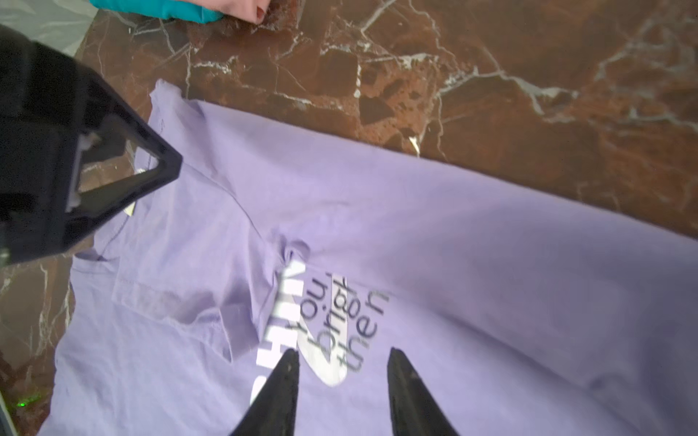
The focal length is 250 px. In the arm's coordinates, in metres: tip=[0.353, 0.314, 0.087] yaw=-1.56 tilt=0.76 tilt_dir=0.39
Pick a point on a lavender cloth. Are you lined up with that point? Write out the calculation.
Lavender cloth: at (532, 297)
Where the gripper would land if lowered straight down: (374, 325)
Offset right in the image ≈ 0.091 m
Offset up in the image ≈ 0.018 m
Image right, in the arm's axes = (cos(yaw), sin(yaw)) = (cos(-1.56), sin(-1.56)) = (0.011, -1.000)
Image up, in the arm's axes = (-sin(yaw), cos(yaw)) = (1.000, 0.011)
Move = offset right × image right + offset up × image up = 0.091 × (0.011, -1.000) + 0.018 × (1.000, 0.011) = (0.019, -0.091) m
New position = tip + move = (0.353, 0.314) + (0.019, -0.091) = (0.372, 0.223) m
Distance to move = √(0.019² + (-0.091)²) = 0.093 m
Lined up (within 0.02 m)? 0.093 ≥ 0.02, so no
